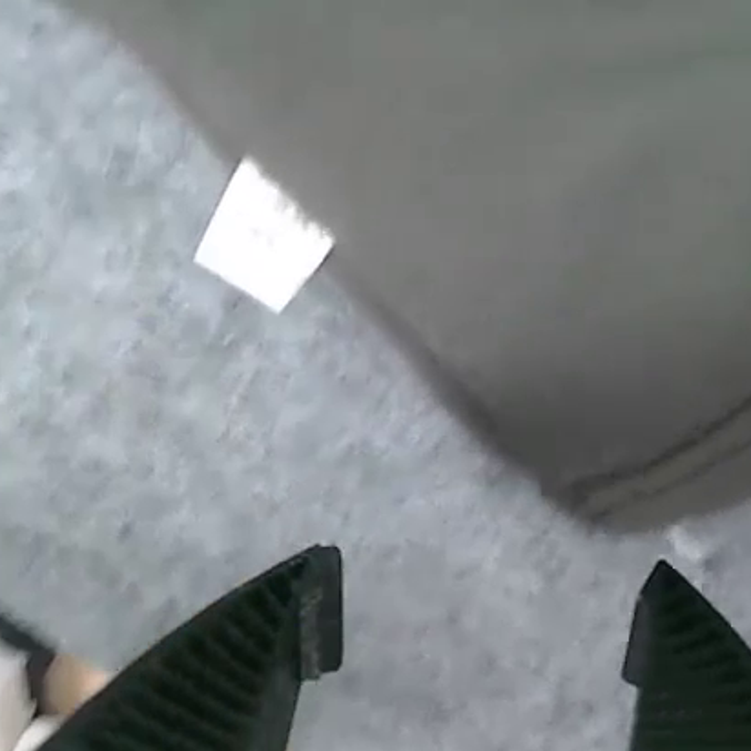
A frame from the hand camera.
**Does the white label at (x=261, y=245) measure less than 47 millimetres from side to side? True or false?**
true

